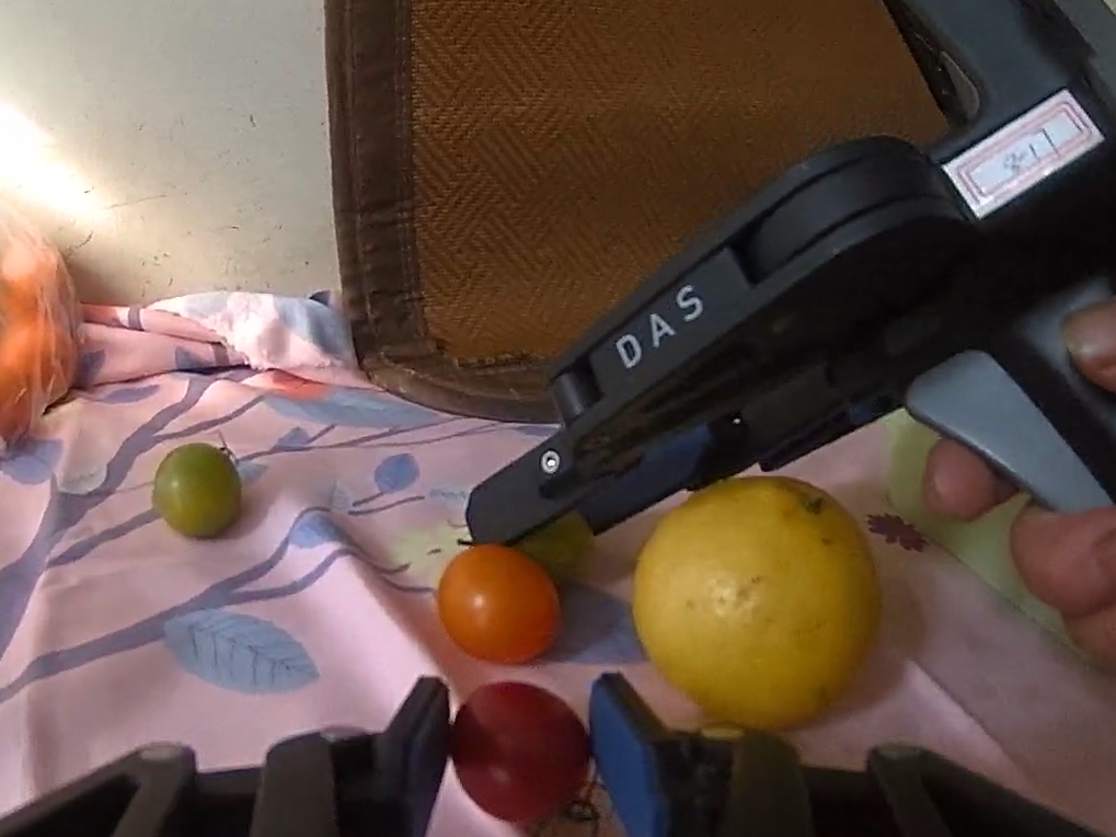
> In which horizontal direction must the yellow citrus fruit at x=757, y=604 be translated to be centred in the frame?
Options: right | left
left
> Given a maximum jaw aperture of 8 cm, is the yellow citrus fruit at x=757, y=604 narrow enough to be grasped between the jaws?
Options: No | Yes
Yes
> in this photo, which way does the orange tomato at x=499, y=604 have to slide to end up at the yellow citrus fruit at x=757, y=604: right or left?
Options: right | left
right
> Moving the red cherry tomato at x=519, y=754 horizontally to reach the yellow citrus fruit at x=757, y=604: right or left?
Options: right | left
right
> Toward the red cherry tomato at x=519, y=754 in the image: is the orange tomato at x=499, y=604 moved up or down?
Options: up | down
down
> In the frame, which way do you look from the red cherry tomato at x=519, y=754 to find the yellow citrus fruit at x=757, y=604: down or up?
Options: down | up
up
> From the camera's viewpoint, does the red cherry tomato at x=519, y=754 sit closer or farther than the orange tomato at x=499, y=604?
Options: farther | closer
closer
